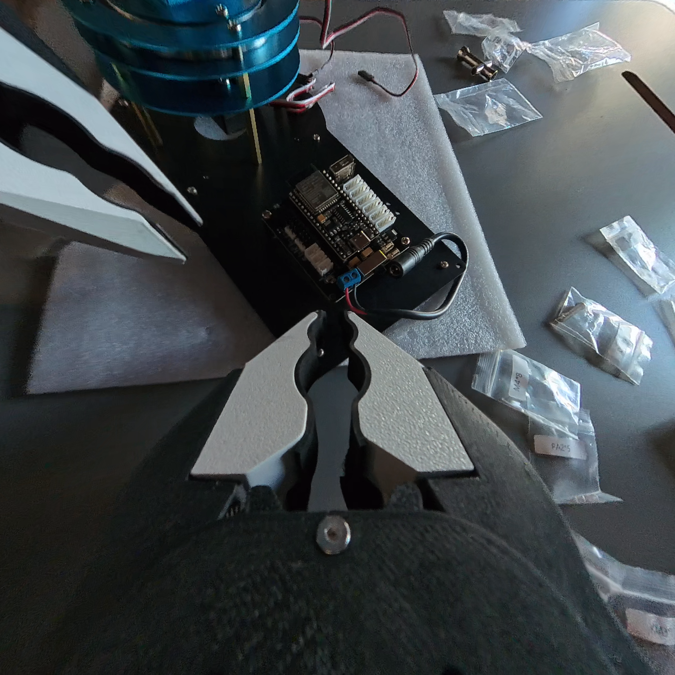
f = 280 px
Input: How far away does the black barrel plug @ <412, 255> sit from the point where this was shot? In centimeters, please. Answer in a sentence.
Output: Looking through the camera, the black barrel plug @ <412, 255> is about 16.9cm away.
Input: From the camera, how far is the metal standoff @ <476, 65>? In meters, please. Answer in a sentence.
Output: The metal standoff @ <476, 65> has a depth from the camera of 0.283m.
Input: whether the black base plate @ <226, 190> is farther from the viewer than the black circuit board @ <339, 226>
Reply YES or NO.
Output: YES
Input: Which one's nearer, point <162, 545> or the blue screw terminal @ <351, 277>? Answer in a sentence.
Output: In this photo, of point <162, 545> and the blue screw terminal @ <351, 277>, the one closer to the camera is point <162, 545>.
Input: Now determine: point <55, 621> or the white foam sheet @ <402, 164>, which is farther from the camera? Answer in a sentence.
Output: Depth comparison of point <55, 621> and the white foam sheet @ <402, 164>: the farther is the white foam sheet @ <402, 164>.
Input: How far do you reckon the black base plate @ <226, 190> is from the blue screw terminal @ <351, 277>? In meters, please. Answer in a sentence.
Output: As the crow flies, the black base plate @ <226, 190> to the blue screw terminal @ <351, 277> is 0.115m.
